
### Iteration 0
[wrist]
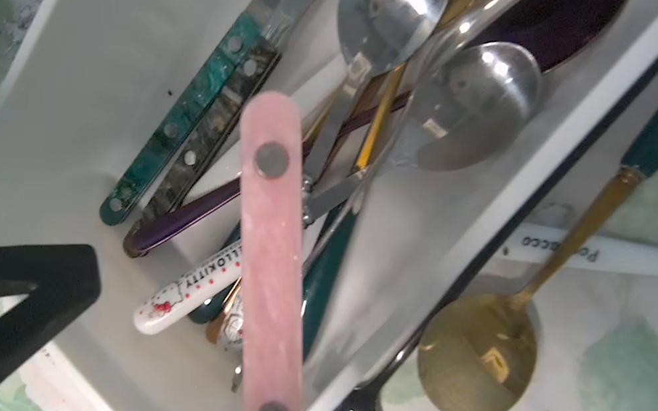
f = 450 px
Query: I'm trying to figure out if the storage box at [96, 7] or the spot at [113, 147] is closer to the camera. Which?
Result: storage box at [96, 7]

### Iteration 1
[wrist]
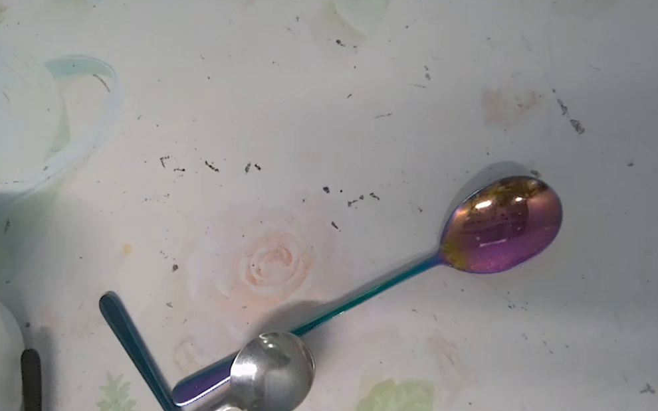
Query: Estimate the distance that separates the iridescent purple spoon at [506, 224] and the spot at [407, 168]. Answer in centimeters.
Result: 5.8
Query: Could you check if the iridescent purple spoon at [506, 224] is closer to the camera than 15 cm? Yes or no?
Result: no
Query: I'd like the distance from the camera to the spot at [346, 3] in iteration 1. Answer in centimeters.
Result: 29.6
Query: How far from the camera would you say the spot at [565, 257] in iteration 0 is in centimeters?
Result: 18.3
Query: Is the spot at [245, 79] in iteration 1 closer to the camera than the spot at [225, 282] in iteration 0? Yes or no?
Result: no
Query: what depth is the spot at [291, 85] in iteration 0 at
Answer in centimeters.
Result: 19.4
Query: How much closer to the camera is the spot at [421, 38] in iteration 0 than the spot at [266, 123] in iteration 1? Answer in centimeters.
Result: 10.9
